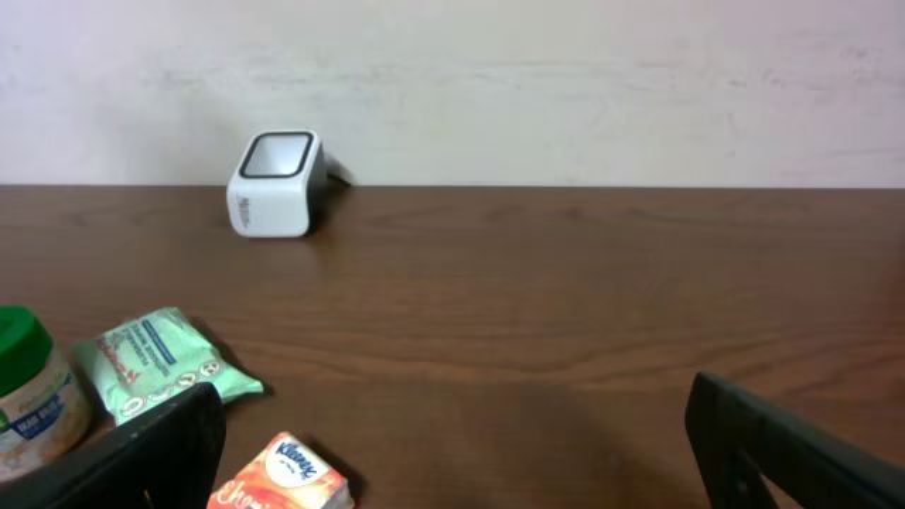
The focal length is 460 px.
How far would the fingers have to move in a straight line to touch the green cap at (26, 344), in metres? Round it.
0.28
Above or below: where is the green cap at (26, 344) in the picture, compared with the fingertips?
above
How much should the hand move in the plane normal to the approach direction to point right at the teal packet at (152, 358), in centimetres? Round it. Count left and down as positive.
20, 12
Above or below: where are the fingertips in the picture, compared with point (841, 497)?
above
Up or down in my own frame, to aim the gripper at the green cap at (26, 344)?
down
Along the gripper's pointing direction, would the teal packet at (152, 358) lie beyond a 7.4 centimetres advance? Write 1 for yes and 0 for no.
1
